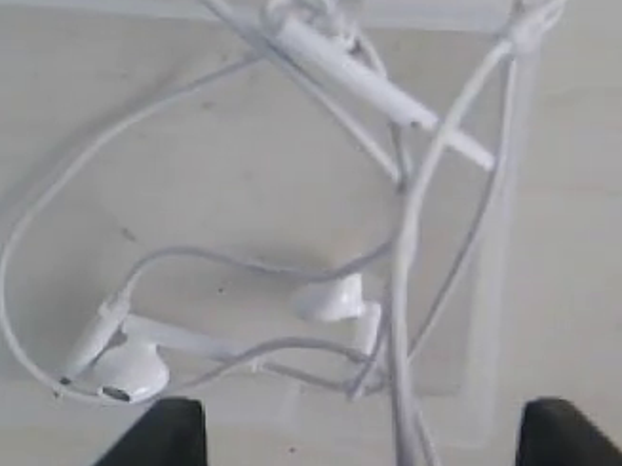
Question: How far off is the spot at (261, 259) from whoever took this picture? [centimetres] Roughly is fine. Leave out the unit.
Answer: 20

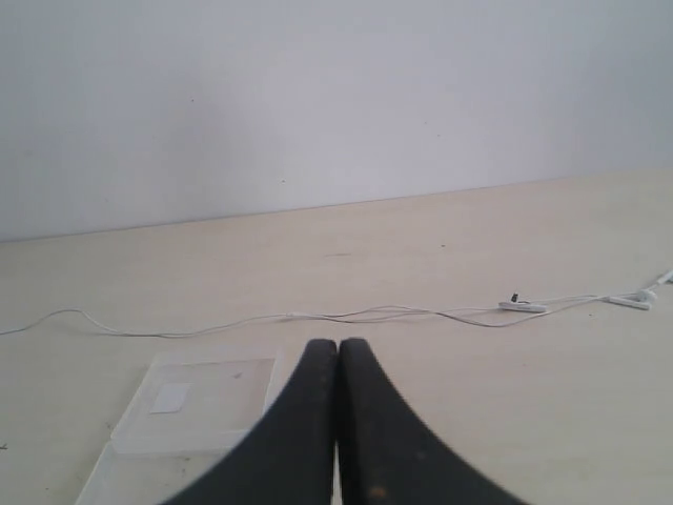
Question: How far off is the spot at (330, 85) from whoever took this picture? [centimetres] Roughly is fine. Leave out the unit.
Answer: 63

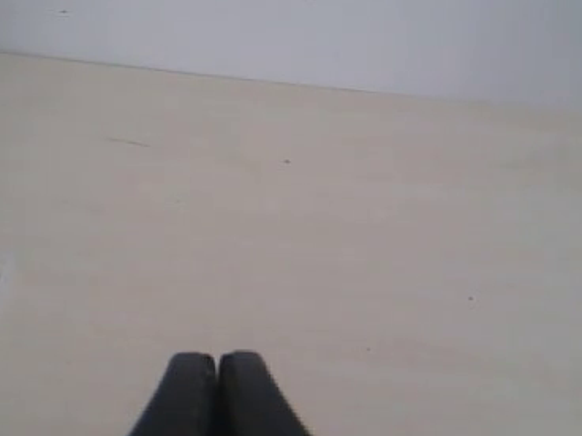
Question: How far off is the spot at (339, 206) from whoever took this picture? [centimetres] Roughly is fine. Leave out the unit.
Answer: 53

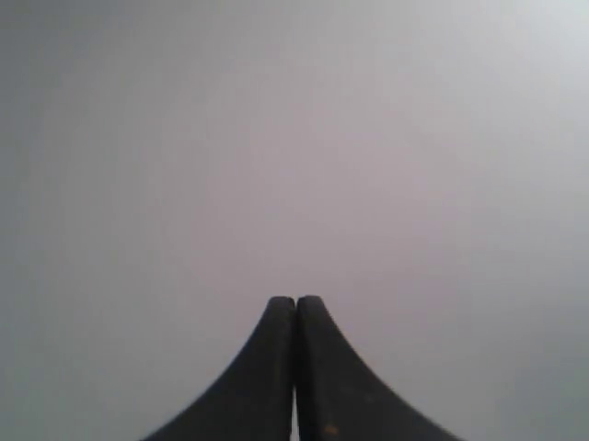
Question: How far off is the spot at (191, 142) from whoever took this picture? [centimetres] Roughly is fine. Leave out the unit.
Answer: 46

